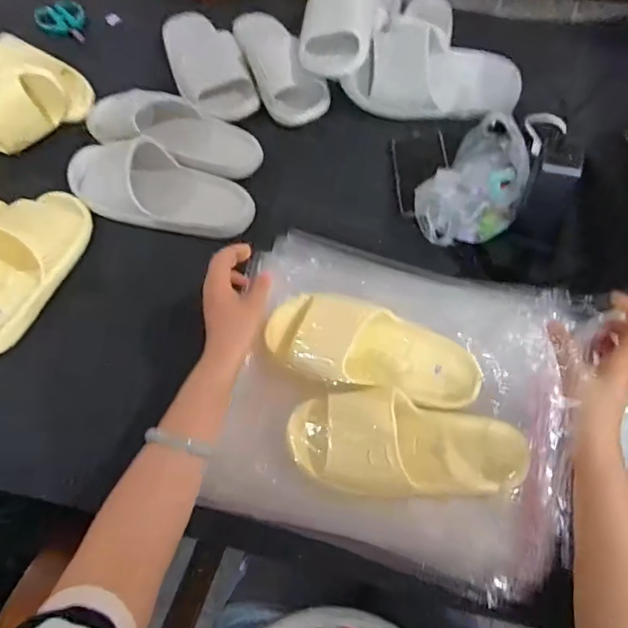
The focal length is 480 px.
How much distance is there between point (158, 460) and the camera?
45.3cm

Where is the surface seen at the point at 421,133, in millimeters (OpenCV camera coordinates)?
(172, -277, 758)

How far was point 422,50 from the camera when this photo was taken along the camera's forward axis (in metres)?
0.727

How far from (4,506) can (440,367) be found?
0.831 m

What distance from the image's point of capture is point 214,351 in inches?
20.18

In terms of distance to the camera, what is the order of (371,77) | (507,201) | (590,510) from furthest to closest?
(371,77) → (507,201) → (590,510)

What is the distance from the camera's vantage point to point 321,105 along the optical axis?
31.58 inches

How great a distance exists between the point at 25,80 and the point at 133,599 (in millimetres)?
732

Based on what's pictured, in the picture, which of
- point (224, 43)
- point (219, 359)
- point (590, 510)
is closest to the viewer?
point (590, 510)

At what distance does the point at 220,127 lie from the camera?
0.792 meters

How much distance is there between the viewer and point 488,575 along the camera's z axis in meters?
0.425

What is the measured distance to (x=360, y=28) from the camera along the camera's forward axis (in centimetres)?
76.4

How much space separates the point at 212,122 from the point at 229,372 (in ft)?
1.500

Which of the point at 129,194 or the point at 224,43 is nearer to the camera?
the point at 129,194

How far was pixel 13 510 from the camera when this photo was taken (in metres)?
0.881

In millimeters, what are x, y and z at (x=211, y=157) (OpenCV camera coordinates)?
(-148, -231, 767)

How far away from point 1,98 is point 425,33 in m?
0.622

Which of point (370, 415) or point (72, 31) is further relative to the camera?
point (72, 31)

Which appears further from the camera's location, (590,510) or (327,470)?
(327,470)

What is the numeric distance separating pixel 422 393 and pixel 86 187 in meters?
0.562

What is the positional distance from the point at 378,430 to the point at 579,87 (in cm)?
74.3

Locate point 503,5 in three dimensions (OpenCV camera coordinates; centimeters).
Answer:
(87.1, -138.0, 220.8)

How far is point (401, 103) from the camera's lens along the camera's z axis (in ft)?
2.506
